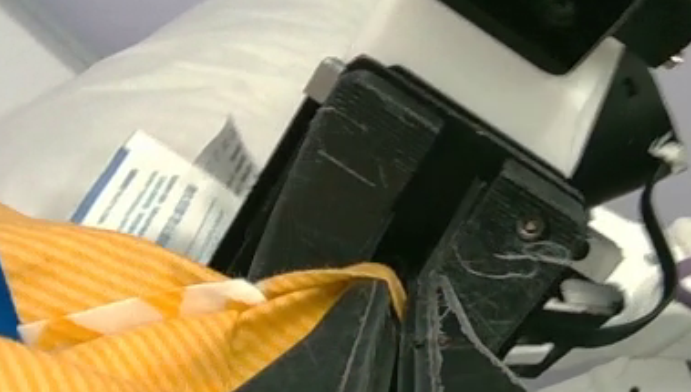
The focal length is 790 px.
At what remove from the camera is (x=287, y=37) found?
0.448 meters

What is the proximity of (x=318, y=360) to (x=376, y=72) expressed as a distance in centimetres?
8.1

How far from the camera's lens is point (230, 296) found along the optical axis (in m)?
0.142

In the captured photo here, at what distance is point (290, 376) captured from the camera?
94 millimetres

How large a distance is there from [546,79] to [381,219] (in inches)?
1.90

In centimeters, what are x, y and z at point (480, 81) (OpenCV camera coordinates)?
(3.0, -2.5, 17.2)

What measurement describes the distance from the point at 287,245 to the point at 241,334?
0.026 meters

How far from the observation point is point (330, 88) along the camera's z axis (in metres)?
0.166

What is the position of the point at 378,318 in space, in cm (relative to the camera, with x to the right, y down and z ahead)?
(0.5, 1.8, 11.5)

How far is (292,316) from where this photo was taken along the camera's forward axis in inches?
5.58

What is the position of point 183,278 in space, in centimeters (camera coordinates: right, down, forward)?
(-2.9, 1.5, 14.9)

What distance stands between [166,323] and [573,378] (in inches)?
16.06

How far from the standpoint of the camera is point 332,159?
161 mm

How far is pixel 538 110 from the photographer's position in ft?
0.562

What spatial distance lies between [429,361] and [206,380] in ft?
0.172

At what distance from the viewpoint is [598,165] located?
0.771ft

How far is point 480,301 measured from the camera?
6.24 inches
